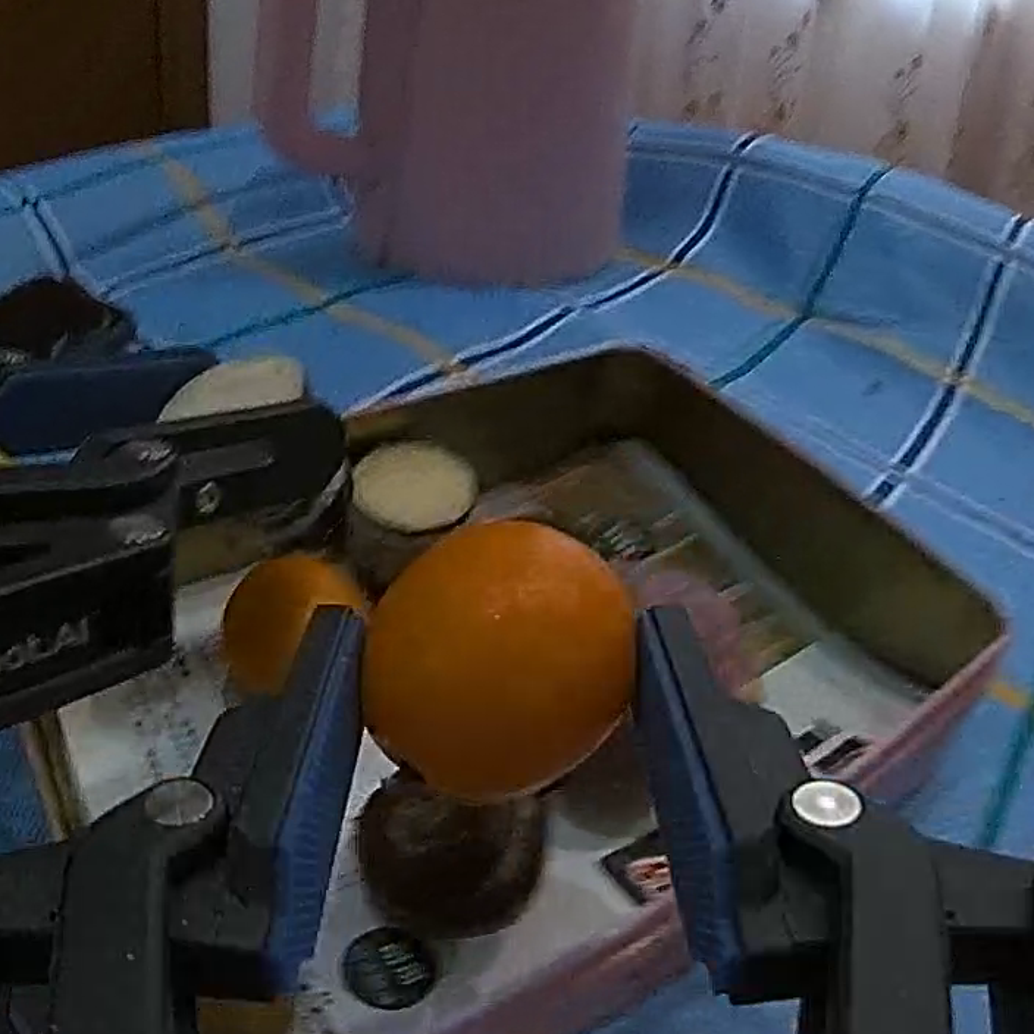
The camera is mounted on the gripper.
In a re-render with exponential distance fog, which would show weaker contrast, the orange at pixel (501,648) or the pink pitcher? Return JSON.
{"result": "the pink pitcher"}

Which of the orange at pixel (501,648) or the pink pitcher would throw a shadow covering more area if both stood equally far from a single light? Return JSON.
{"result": "the pink pitcher"}

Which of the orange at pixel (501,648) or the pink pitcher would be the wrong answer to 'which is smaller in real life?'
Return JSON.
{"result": "the pink pitcher"}

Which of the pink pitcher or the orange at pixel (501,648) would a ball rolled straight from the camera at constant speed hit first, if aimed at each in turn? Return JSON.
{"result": "the orange"}

